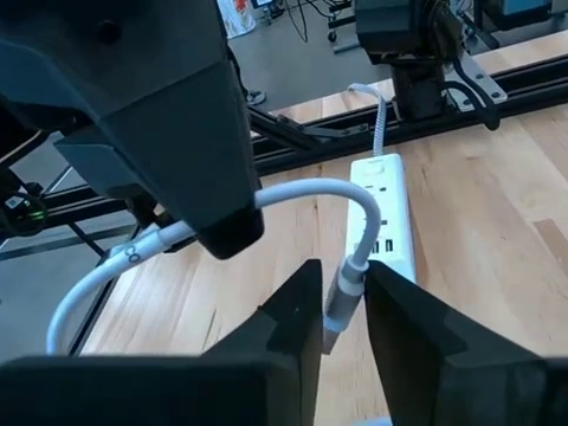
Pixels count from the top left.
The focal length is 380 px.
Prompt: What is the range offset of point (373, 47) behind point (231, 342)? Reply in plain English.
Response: Point (373, 47) is more remote from the camera than point (231, 342) by 31.0 cm.

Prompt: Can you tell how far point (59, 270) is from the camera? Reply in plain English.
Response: The photo places point (59, 270) at a depth of 183.4 cm.

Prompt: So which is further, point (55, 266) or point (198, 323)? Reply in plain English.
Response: When point (55, 266) and point (198, 323) are compared by camera distance, the farther is point (55, 266).

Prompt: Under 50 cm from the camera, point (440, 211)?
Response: Yes

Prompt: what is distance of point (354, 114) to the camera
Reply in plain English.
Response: Point (354, 114) sits 48.5 cm from the camera.

